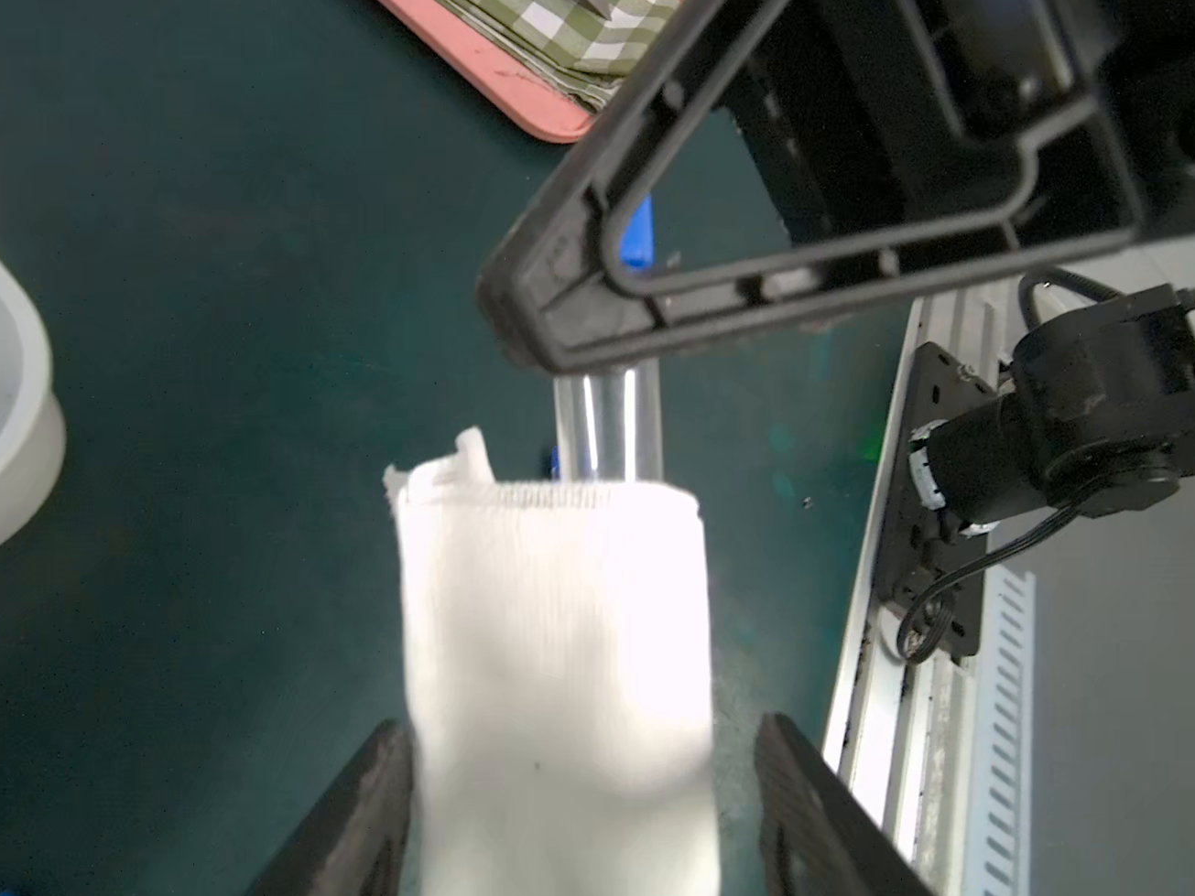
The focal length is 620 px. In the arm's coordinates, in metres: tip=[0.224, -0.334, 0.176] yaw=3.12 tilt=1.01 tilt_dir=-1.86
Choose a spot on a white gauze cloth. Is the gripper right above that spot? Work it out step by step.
White gauze cloth: pixel (559, 688)
Where the gripper would land: (583, 760)
Gap right in the image ≈ -0.009 m
Gap up in the image ≈ 0.009 m
Image right, in the arm's axes = (cos(yaw), sin(yaw)) = (cos(3.12), sin(3.12)) = (-1.000, 0.022)
Image up, in the arm's axes = (-sin(yaw), cos(yaw)) = (-0.022, -1.000)
Move = gap right × image right + gap up × image up = -0.009 × (-1.000, 0.022) + 0.009 × (-0.022, -1.000) = (0.009, -0.009) m
Target = tip + move = (0.224, -0.334) + (0.009, -0.009) = (0.233, -0.343) m
Distance to move = √(0.009² + (-0.009)²) = 0.013 m
Lined up (within 0.02 m)? 0.013 < 0.02, so yes
